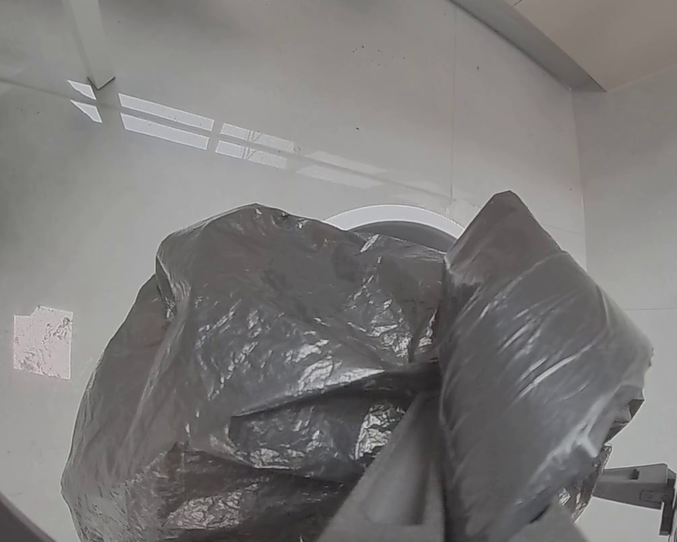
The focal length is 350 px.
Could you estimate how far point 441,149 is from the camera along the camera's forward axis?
1.814 feet

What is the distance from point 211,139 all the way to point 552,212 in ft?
2.286

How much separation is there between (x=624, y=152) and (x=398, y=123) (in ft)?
2.004

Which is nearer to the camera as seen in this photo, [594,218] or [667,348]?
[667,348]

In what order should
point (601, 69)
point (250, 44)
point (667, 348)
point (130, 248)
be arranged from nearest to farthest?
1. point (130, 248)
2. point (250, 44)
3. point (667, 348)
4. point (601, 69)

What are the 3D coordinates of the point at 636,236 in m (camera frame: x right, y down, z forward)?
(0.674, -0.057, 0.602)

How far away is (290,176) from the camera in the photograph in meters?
0.450

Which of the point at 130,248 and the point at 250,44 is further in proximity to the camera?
the point at 250,44

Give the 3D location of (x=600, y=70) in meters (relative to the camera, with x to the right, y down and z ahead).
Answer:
(0.619, -0.487, 0.592)

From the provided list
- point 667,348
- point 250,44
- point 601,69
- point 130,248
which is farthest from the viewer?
point 601,69

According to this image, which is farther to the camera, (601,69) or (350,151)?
(601,69)

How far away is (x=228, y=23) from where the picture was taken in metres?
0.412

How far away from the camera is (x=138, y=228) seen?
0.378m

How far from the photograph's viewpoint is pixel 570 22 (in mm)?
487

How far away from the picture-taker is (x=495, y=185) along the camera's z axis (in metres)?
0.613

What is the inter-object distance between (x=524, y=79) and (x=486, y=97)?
7.46 inches

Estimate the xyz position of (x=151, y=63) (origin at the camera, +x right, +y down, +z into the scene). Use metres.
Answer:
(-0.246, -0.236, 0.378)

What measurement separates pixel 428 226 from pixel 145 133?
34.9 cm

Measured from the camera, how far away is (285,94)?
1.467ft

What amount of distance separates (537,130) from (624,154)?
0.246 meters

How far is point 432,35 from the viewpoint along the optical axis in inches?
21.89

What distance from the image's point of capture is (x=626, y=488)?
0.145 m

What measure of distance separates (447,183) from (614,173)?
0.506 m
